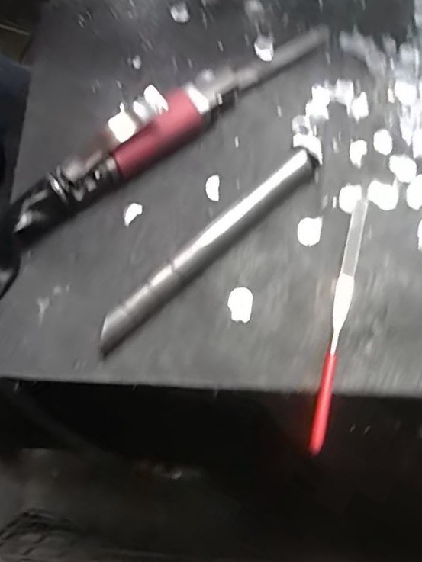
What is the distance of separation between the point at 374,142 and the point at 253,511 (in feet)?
2.93

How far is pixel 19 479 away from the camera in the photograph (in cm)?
104.4

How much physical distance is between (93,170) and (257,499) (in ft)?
3.00

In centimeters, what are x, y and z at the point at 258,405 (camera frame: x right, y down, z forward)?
(10.4, 27.5, 112.5)

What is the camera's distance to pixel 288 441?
1.09 m

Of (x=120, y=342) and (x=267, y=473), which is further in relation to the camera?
(x=267, y=473)

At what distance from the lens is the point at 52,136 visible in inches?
15.27

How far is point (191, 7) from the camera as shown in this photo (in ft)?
1.42

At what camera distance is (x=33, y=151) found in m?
0.39

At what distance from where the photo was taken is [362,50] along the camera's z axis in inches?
16.39

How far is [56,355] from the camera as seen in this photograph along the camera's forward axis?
0.33 m

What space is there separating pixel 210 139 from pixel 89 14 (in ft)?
0.56

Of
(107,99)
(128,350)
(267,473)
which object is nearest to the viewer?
(128,350)

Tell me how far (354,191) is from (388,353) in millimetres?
118

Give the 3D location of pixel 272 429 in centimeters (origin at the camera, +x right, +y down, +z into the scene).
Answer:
(13.2, 32.3, 110.7)

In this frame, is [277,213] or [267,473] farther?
[267,473]

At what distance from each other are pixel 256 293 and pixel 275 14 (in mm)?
255

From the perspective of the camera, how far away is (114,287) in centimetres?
34.4

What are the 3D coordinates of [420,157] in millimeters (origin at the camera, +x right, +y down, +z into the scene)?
(154, -91, 378)

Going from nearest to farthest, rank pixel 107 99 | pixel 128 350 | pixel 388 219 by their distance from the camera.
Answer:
pixel 128 350, pixel 388 219, pixel 107 99

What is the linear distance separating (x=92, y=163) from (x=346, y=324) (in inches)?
7.85

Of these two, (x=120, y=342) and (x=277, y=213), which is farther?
(x=277, y=213)

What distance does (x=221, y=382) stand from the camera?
1.038ft
